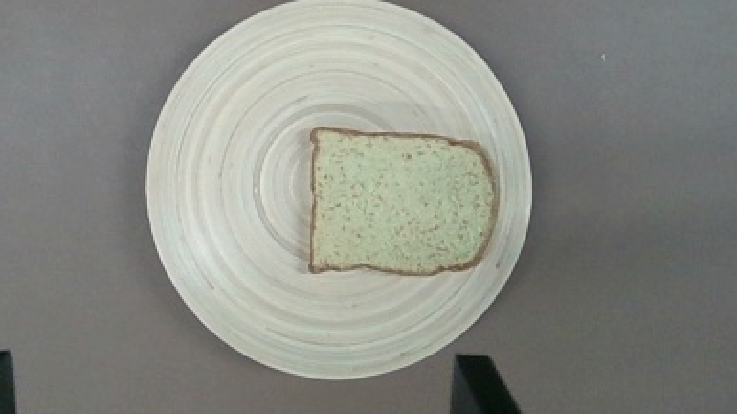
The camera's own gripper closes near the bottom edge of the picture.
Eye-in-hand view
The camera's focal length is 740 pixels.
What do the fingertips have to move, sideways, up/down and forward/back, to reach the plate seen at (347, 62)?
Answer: 2.5 inches right, 2.7 inches up, 17.3 inches forward
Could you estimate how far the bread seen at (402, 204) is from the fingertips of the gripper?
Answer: Approximately 17.1 inches
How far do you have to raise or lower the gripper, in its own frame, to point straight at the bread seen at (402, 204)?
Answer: 1.7 inches down
